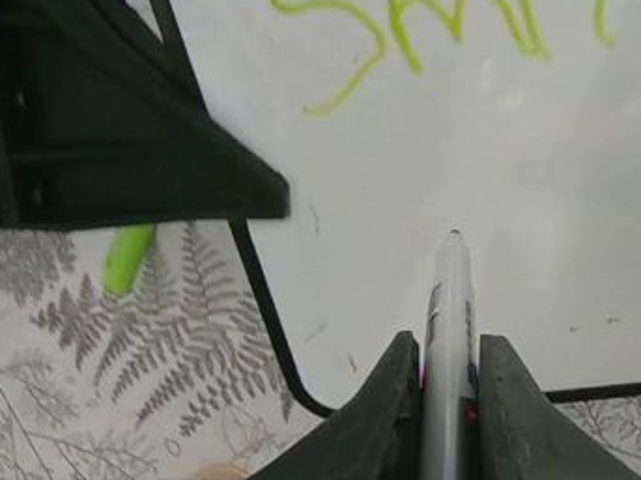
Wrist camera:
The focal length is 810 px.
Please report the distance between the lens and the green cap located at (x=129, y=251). Its depth is about 396 mm.
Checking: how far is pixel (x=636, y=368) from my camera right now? That's 263 mm.
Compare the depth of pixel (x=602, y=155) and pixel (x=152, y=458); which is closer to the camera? Closer: pixel (x=602, y=155)
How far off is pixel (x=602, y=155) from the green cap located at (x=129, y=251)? Looks like 238 mm.
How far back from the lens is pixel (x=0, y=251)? Around 427 mm.
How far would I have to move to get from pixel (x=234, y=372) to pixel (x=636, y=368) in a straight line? About 171 mm, straight-line.
